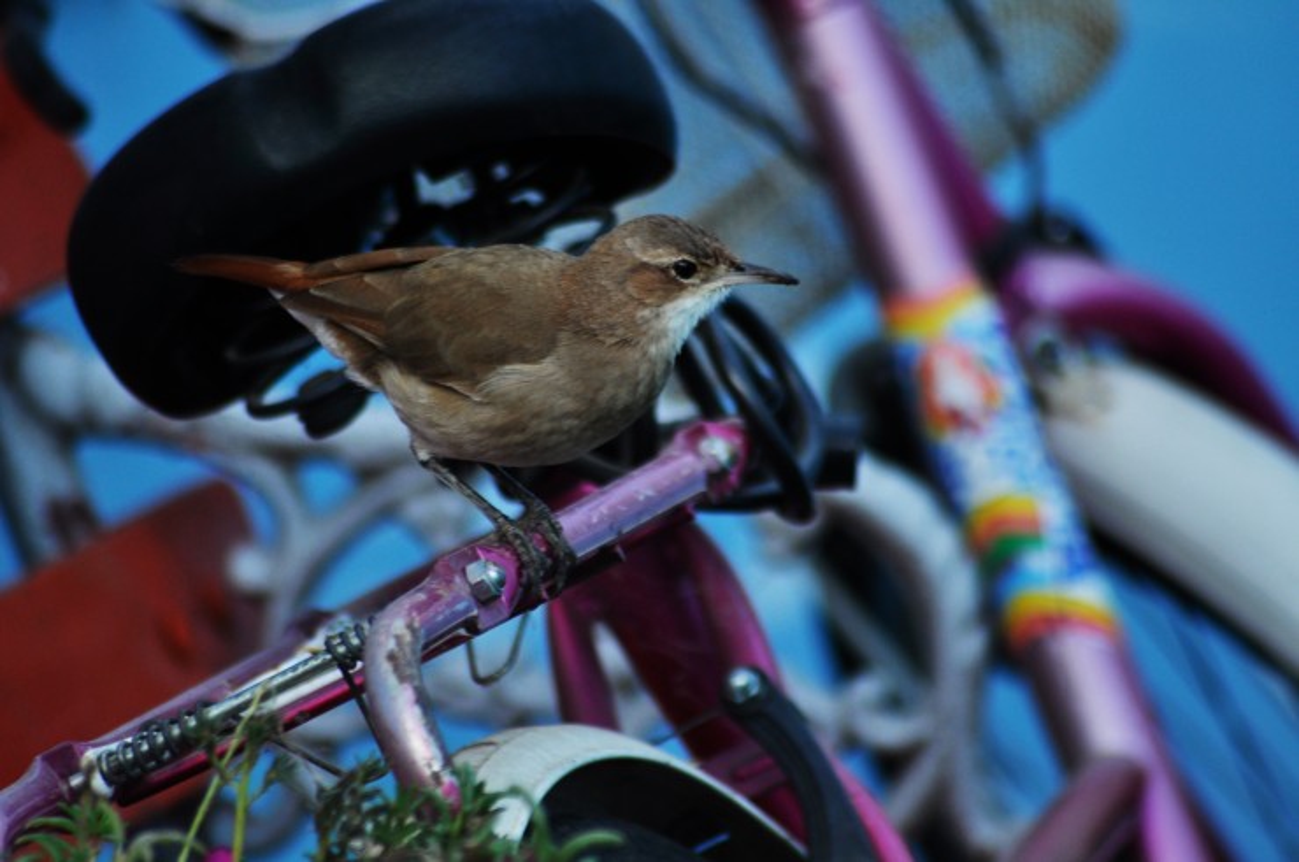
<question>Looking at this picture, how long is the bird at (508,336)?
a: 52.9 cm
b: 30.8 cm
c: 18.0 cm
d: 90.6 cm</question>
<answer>c</answer>
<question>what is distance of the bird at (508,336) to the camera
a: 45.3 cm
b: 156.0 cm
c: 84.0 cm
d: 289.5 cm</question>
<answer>c</answer>
